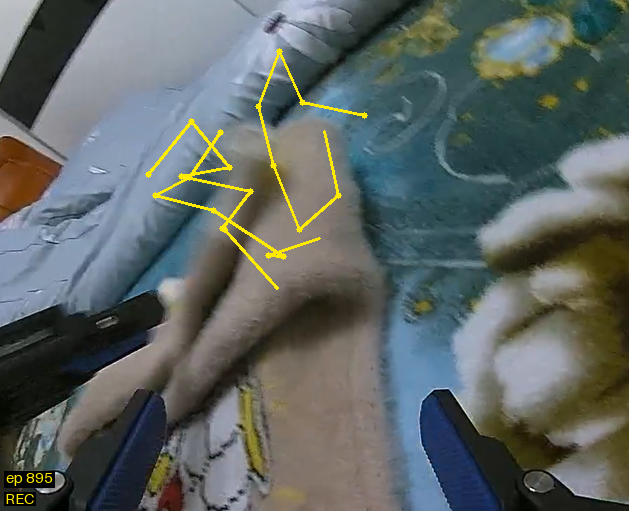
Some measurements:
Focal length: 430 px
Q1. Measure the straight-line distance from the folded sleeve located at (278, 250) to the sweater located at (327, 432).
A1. The straight-line distance between the folded sleeve located at (278, 250) and the sweater located at (327, 432) is 8.2 centimetres.

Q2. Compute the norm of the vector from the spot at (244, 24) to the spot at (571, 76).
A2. A straight line from the spot at (244, 24) to the spot at (571, 76) would be 151.9 centimetres long.

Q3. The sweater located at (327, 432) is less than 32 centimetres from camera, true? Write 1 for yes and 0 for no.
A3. 1

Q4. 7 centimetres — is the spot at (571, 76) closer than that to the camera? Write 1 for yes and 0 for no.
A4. 0

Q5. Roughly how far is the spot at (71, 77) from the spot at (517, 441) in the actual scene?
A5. Measured in 3D, the distance from the spot at (71, 77) to the spot at (517, 441) is 191.4 centimetres.

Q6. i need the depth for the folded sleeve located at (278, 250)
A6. The scene depth at the folded sleeve located at (278, 250) is 19.0 centimetres.

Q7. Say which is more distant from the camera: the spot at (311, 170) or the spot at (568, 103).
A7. Of the pair the spot at (311, 170) and the spot at (568, 103), the one farther out is the spot at (311, 170).

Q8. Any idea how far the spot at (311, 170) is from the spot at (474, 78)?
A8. The real-world distance between the spot at (311, 170) and the spot at (474, 78) is approximately 11.8 centimetres.

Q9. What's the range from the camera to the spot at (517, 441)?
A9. The spot at (517, 441) is at a depth of 10.6 centimetres.

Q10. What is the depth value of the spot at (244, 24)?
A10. The image puts the spot at (244, 24) at a depth of 142.0 centimetres.

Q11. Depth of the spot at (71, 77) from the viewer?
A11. In camera coordinates, the spot at (71, 77) has a depth of 147.7 centimetres.

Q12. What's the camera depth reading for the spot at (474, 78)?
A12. The scene depth at the spot at (474, 78) is 23.1 centimetres.

